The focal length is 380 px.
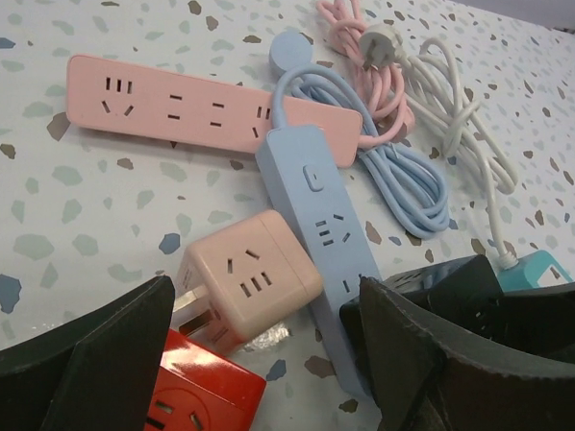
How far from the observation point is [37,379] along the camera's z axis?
0.065 meters

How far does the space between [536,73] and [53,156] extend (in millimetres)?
632

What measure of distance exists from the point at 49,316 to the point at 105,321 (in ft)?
0.432

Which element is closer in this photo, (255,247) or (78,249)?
(255,247)

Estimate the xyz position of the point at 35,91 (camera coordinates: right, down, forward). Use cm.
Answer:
(-17.3, -8.5, 25.6)

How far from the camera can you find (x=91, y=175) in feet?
0.794

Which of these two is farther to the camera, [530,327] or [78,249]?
[78,249]

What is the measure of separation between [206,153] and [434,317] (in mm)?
220

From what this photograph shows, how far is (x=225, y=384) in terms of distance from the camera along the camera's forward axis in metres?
0.157

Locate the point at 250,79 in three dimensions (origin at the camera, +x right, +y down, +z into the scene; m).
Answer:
(-0.033, -0.122, 0.336)

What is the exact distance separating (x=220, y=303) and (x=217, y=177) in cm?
12.3

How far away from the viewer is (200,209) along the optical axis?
10.15 inches

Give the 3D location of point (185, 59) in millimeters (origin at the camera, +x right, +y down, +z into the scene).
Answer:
(-87, -132, 318)

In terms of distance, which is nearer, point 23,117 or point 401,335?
point 401,335

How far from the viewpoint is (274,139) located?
24.0cm

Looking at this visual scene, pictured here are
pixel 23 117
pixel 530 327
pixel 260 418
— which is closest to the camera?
pixel 530 327

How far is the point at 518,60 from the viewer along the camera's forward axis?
55.3cm

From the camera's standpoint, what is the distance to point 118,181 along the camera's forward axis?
246 millimetres

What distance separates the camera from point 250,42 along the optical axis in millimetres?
359

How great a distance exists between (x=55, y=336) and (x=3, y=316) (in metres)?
0.141

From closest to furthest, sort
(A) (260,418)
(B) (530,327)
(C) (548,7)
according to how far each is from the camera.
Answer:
1. (B) (530,327)
2. (A) (260,418)
3. (C) (548,7)

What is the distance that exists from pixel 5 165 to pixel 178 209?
0.105 meters

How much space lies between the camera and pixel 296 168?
24.0 centimetres
